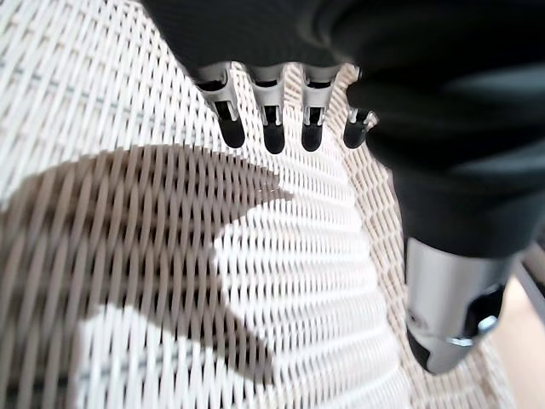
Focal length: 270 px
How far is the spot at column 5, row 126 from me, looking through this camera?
Roughly 96 mm
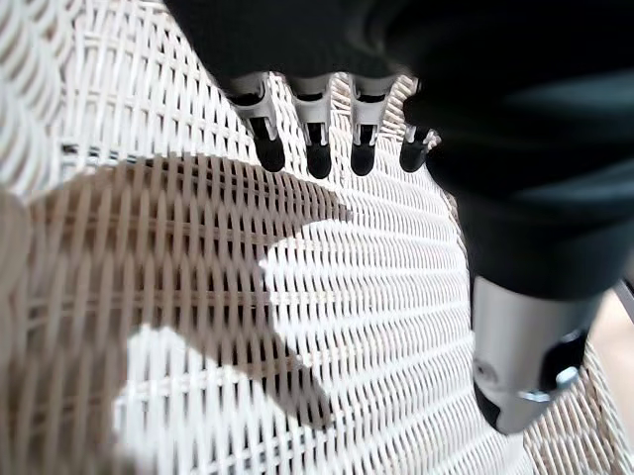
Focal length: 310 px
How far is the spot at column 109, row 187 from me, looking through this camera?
Roughly 106 mm
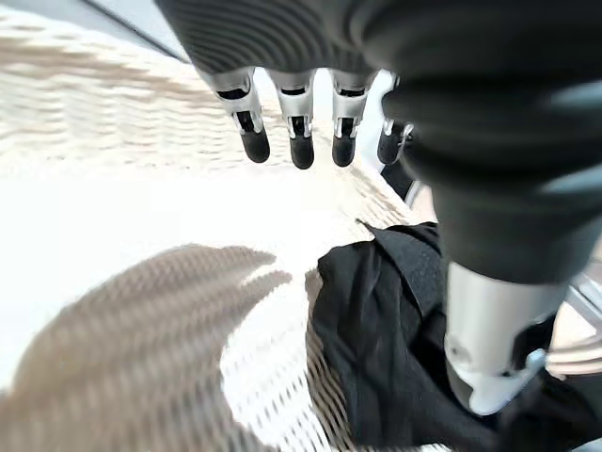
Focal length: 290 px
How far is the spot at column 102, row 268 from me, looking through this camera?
Roughly 140 mm
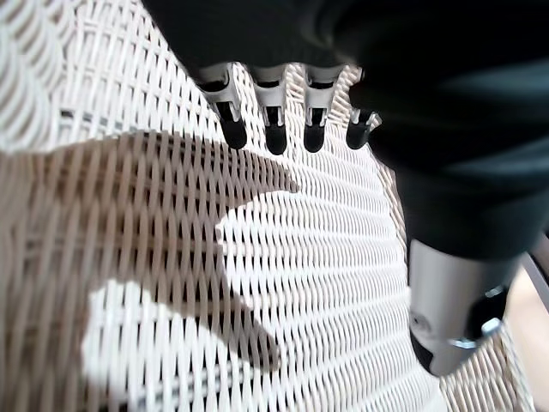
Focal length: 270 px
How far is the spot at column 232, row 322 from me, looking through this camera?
Roughly 127 mm
